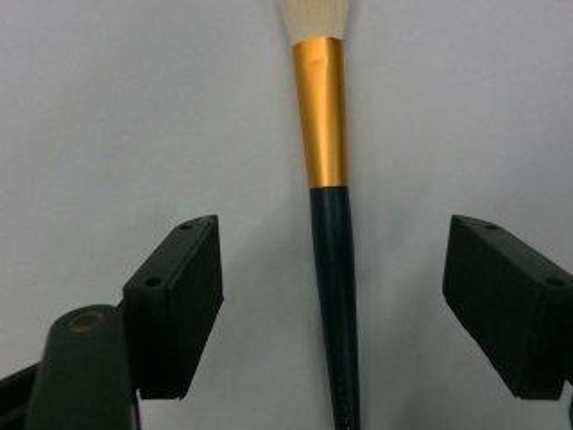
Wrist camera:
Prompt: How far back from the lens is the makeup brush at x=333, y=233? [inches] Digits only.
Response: 5.0

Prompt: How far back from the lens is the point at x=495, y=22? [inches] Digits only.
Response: 5.1

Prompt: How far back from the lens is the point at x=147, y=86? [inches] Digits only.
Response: 5.4

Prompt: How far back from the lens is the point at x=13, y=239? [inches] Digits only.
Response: 5.6

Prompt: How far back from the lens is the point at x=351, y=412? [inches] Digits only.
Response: 5.2

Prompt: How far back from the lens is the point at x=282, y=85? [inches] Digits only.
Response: 5.3

